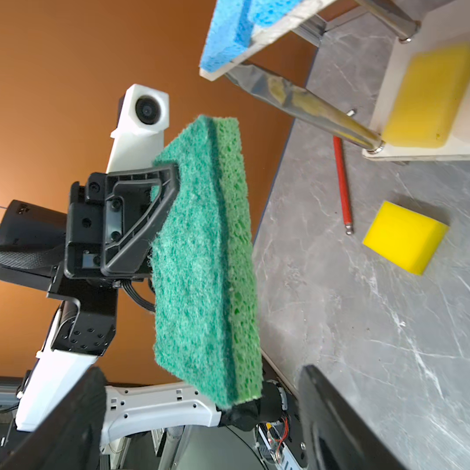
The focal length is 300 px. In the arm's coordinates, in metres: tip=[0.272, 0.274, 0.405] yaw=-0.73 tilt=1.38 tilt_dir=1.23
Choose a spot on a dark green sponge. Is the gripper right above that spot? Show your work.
Dark green sponge: pixel (205, 267)
Going straight down, the gripper lands: right of the picture
Offset right in the picture ≈ -0.008 m
Offset up in the picture ≈ 0.044 m
Picture right, in the arm's axes = (cos(yaw), sin(yaw)) = (cos(-0.73), sin(-0.73)) = (0.745, -0.667)
Picture up, in the arm's axes = (-sin(yaw), cos(yaw)) = (0.667, 0.745)
Move = offset right × picture right + offset up × picture up = -0.008 × (0.745, -0.667) + 0.044 × (0.667, 0.745) = (0.023, 0.038) m
Goal = tip + move = (0.272, 0.274) + (0.023, 0.038) = (0.295, 0.312) m
Length of the move = √(0.023² + 0.038²) = 0.044 m
Lined up (within 0.02 m)? 0.044 ≥ 0.02, so no
